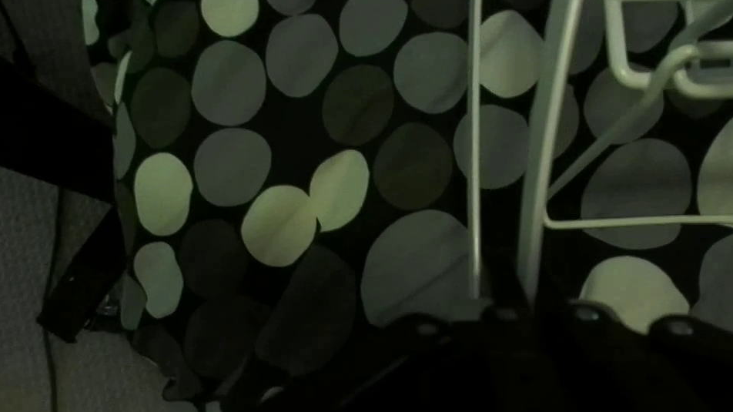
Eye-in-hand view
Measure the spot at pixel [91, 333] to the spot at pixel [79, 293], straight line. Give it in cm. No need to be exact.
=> 14 centimetres
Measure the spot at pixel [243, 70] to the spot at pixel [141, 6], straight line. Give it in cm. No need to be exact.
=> 11 centimetres
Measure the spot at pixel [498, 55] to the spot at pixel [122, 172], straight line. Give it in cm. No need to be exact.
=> 28 centimetres
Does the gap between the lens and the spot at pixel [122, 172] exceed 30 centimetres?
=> yep
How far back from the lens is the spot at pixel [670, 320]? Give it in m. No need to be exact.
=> 0.12 metres
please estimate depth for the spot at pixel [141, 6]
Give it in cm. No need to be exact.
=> 45 centimetres
